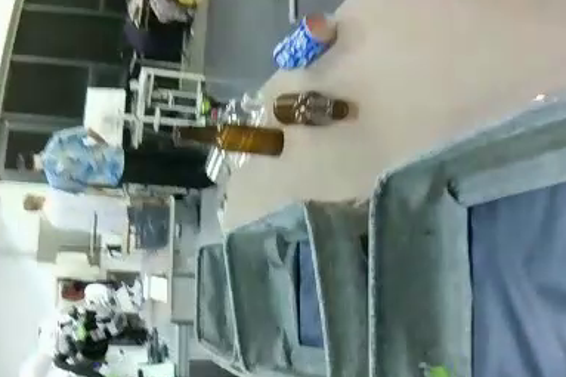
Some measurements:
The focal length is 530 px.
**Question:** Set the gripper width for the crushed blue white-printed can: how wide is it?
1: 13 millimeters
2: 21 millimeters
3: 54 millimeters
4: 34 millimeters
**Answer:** 3

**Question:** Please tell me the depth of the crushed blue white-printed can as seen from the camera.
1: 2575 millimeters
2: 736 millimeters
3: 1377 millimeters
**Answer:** 2

